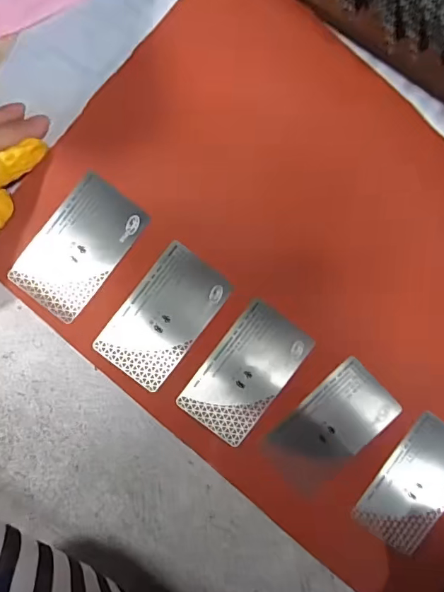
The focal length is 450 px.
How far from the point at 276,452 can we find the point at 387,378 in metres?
0.088

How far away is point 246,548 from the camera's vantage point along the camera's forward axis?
282mm

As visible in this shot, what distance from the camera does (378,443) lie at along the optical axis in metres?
0.285

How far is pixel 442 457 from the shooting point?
0.939ft

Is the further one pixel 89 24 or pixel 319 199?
pixel 89 24

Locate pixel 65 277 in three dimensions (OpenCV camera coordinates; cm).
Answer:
(-10.0, -1.0, 29.2)

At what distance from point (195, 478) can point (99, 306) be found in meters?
0.131

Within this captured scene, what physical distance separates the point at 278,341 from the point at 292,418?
52 mm

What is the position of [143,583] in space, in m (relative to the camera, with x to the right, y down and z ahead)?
(-0.056, 0.203, 0.288)

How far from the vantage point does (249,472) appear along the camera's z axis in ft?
0.922

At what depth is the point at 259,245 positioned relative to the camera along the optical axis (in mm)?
295

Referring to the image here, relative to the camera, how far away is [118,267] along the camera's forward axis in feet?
0.965

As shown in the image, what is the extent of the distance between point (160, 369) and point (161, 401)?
0.021 meters

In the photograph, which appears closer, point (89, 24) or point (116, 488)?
point (116, 488)

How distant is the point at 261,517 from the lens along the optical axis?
282 mm

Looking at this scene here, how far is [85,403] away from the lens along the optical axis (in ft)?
0.958

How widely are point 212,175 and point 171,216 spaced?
0.118 feet

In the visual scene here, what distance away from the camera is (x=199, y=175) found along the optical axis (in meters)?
0.296

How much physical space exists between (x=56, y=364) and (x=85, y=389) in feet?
0.082

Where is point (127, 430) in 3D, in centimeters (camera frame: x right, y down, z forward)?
(-6.4, 9.1, 29.1)
